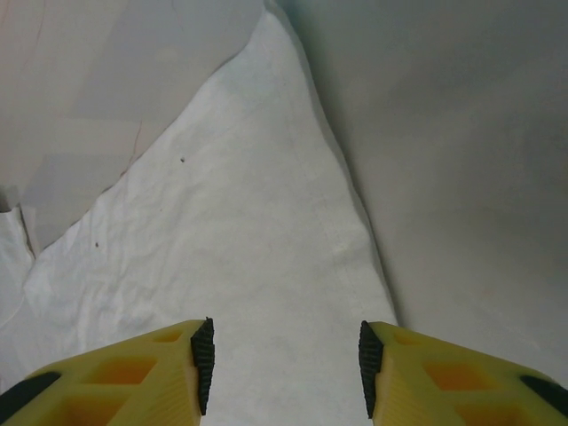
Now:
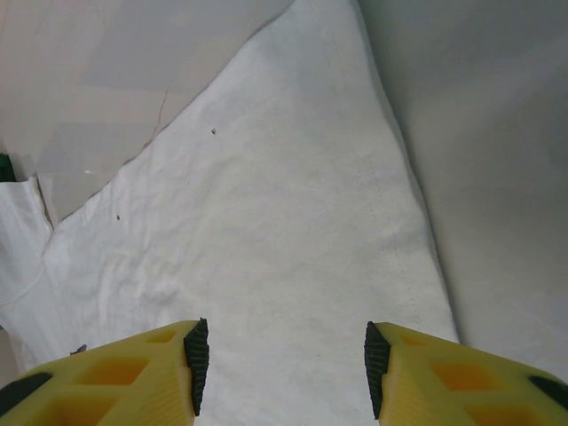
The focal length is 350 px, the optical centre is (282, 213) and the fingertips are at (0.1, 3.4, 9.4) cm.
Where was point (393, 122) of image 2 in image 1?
[337, 149]
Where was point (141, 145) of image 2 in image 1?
[118, 174]
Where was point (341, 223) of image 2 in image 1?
[297, 242]
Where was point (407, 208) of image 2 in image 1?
[353, 226]
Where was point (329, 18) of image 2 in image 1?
[278, 56]
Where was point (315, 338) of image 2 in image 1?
[281, 356]
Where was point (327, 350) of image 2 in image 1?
[292, 367]
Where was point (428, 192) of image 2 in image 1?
[371, 211]
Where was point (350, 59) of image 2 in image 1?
[296, 92]
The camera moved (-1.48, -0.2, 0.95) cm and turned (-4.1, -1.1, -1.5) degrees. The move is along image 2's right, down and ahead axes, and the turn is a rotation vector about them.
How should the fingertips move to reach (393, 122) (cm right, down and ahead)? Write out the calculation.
Match in image 1: (337, 149)
Lens distortion: small
Corrected for the turn = (337, 149) rotated by (4.1, 1.1, 1.5) degrees = (347, 124)
Disparity in x = 347 - 393 = -46 px
Pixels from centre = 347 - 282 = 65 px
Depth = (focal length * move right - pixels from centre * move ahead) / disparity = (350 * (-1.48) - 65 * 0.95) / (-46) = (-518 - 61.75) / (-46) = -579.75 / (-46) = 12.6 cm
Right of the camera = (x - centre x) * depth / focal length = (393 - 282) * 12.6 / 350 = 4.0 cm
Down from the camera = (y - centre y) * depth / focal length = (122 - 213) * 12.6 / 350 = -3.3 cm
Offset = (right, down, depth) - fingertips = (4.0, -3.3, 12.6) - (0.1, 3.4, 9.4) = (3.9, -6.7, 3.2) cm
Between the fingers? no
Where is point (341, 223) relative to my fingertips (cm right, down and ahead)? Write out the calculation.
Match in image 1: (297, 242)
Lens distortion: small
Corrected for the turn = (297, 242) rotated by (4.1, 1.1, 1.5) degrees = (303, 217)
Disparity in x = 303 - 341 = -38 px
Pixels from centre = 303 - 282 = 21 px
Depth = (focal length * move right - pixels from centre * move ahead) / disparity = (350 * (-1.48) - 21 * 0.95) / (-38) = (-518 - 19.95) / (-38) = -537.95 / (-38) = 14.2 cm
Right of the camera = (x - centre x) * depth / focal length = (341 - 282) * 14.2 / 350 = 2.4 cm
Down from the camera = (y - centre y) * depth / focal length = (223 - 213) * 14.2 / 350 = 0.4 cm
Offset = (right, down, depth) - fingertips = (2.4, 0.4, 14.2) - (0.1, 3.4, 9.4) = (2.3, -3.0, 4.8) cm
Between the fingers? no
